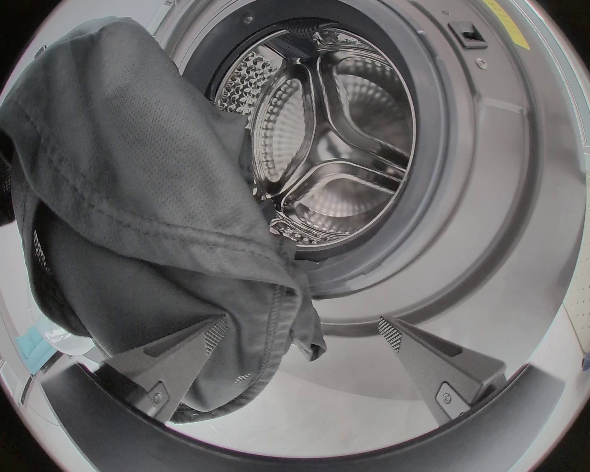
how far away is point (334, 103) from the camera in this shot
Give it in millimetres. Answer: 303
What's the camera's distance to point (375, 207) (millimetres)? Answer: 372
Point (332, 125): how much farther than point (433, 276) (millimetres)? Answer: 225
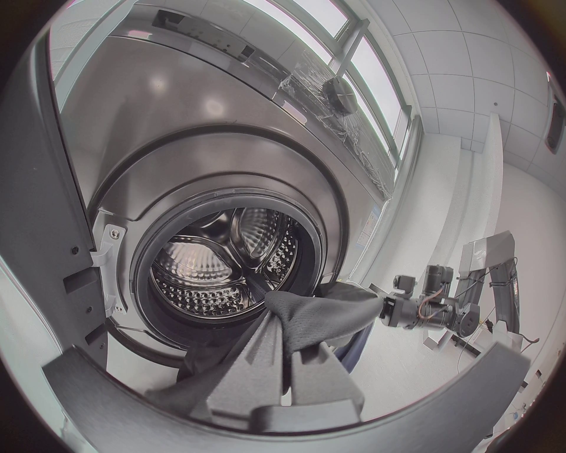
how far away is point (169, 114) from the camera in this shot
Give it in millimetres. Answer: 100
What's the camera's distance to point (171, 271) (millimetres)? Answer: 409
